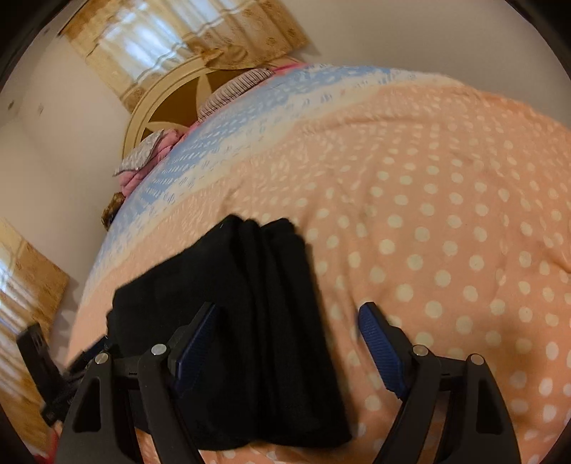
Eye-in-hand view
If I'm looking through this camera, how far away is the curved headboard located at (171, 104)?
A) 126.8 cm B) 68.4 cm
A)
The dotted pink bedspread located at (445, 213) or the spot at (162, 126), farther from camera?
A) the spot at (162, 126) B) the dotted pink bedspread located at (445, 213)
A)
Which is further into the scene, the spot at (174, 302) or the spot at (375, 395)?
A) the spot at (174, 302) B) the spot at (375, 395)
A)
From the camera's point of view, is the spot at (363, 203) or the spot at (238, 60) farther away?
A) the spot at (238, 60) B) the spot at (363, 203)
A)
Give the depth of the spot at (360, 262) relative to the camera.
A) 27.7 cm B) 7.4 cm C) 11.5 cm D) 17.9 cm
C)
